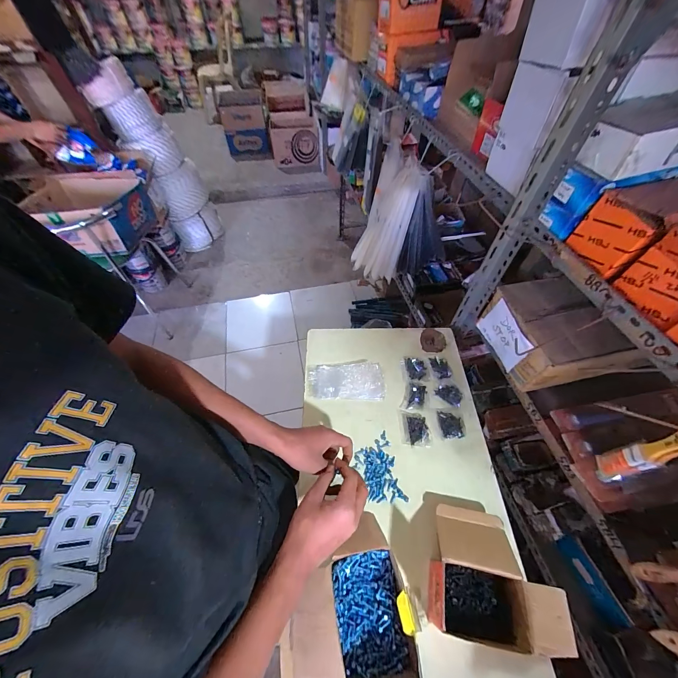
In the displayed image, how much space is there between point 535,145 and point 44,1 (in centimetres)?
198.4

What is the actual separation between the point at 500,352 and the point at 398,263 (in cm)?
53.7

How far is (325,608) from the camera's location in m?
0.422

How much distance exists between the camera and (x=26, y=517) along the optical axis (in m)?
0.148

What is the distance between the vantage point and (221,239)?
2279 millimetres

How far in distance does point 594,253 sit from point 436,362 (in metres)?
0.372

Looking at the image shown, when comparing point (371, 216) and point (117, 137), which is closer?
point (371, 216)

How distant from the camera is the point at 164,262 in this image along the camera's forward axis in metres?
1.790

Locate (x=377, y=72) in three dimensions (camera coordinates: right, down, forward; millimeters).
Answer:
(144, -1002, 1109)

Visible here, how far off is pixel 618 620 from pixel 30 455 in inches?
39.17

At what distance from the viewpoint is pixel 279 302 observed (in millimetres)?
1837

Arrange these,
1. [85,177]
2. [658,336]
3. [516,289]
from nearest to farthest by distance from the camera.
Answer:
1. [658,336]
2. [516,289]
3. [85,177]

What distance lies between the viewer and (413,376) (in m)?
0.730

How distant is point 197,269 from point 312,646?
6.923 feet

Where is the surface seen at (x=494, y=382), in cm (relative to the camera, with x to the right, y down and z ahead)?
(46.7, 13.2, 88.6)

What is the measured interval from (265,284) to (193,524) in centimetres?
186.3

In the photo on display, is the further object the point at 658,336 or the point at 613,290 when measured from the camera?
the point at 613,290

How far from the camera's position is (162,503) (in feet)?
0.729

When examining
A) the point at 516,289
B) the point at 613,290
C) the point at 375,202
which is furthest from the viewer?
the point at 375,202

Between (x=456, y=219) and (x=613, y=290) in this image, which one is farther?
(x=456, y=219)

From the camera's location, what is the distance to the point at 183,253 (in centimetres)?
216.0

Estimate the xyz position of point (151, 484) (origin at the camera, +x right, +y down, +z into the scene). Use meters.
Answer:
(-0.136, 0.105, 0.214)

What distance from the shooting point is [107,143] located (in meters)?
1.632
